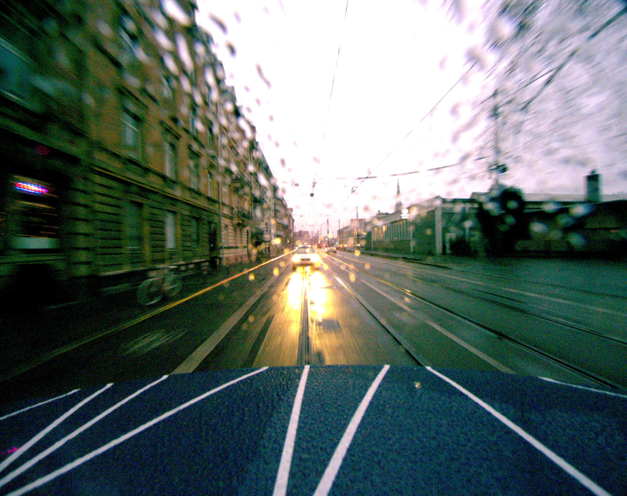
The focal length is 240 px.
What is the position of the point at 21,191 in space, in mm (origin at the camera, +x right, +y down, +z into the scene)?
(-7453, -1426, 5820)

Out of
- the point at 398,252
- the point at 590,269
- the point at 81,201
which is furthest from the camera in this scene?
the point at 398,252

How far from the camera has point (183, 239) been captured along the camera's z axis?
1281 centimetres

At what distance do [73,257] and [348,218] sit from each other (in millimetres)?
48147

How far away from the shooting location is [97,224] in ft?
24.6

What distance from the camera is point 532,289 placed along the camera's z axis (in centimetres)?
778

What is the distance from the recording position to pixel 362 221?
2037 inches

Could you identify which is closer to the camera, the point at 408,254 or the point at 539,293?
the point at 539,293

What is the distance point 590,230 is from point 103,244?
2485 cm

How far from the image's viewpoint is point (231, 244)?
20960 millimetres

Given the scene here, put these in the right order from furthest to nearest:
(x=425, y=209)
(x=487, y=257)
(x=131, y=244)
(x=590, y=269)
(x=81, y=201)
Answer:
(x=425, y=209) > (x=487, y=257) > (x=590, y=269) > (x=131, y=244) > (x=81, y=201)

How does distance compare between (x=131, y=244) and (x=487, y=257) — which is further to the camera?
(x=487, y=257)

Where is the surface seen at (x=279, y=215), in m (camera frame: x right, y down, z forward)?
(-8.62, -8.22, 59.63)

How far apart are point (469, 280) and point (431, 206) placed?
1796 cm

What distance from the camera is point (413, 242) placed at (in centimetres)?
2975

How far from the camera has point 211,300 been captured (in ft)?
25.2

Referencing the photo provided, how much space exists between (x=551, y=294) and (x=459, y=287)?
7.23 feet

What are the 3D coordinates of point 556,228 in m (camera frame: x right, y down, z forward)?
(17.88, -1.41, 17.85)

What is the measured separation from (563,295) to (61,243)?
560 inches

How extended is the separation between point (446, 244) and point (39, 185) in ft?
90.4

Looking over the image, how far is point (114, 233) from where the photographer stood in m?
8.14

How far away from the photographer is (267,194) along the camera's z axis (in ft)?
131

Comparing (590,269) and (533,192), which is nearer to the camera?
(590,269)
